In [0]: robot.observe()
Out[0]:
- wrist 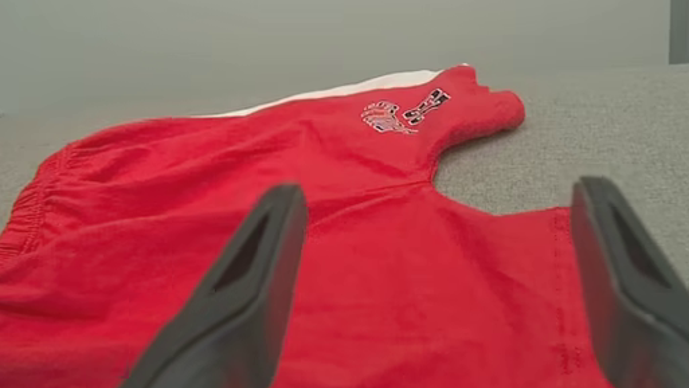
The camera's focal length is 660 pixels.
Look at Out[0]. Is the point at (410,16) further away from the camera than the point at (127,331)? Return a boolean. true
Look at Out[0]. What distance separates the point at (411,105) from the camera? approx. 44 cm
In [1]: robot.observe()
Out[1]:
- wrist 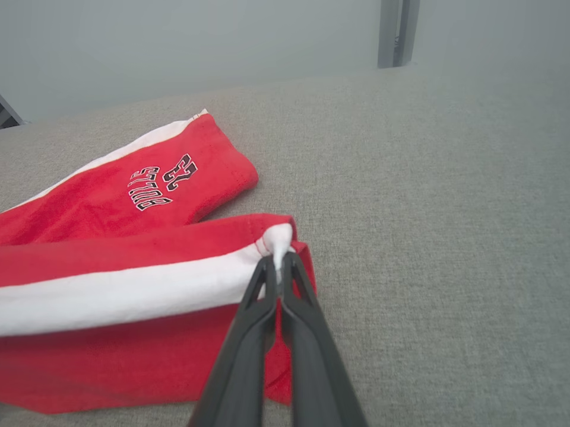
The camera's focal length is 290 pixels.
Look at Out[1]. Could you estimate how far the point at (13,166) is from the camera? approx. 34 cm
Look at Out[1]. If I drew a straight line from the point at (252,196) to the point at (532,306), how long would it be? approx. 19 cm
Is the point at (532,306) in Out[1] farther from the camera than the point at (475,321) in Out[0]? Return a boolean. false
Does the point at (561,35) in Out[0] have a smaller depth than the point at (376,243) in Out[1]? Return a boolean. false
